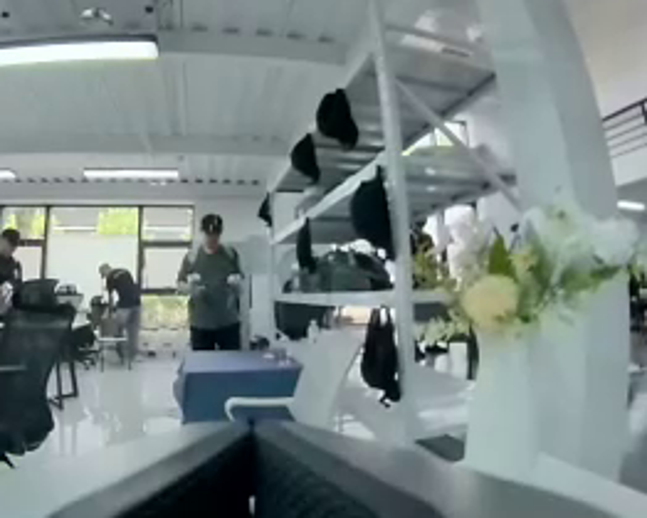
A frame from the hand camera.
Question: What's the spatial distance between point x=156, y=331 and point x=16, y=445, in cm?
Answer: 313 centimetres

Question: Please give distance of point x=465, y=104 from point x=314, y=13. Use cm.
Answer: 140 centimetres

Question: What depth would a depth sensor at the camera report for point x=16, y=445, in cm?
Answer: 112 centimetres

